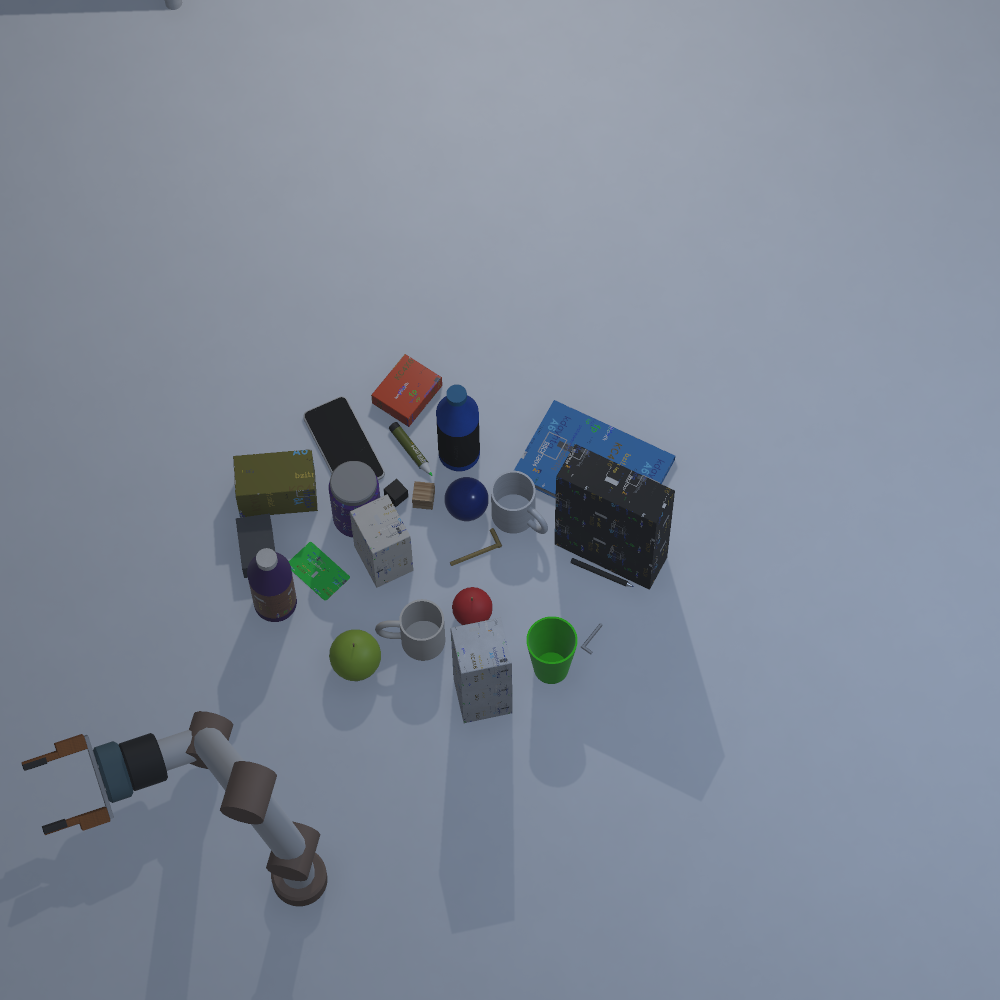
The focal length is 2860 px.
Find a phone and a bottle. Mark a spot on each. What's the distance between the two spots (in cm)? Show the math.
Phone: at (341, 435), depth ≈ 436.4 cm
Bottle: at (458, 429), depth ≈ 421.8 cm
Difference in the image plane ≈ 18.1 cm
Depth difference = 436.4 - 421.8 = 14.6 cm
Total distance = √(difference in the image plane² + depth difference²) = √(18.1² + 14.6²) = 23.3 cm
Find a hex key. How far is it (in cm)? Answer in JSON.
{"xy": [481, 551], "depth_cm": 428.4}
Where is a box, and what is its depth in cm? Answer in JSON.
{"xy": [382, 540], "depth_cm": 416.0}
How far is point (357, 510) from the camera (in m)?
4.180
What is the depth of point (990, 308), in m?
4.458
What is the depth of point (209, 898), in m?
4.068
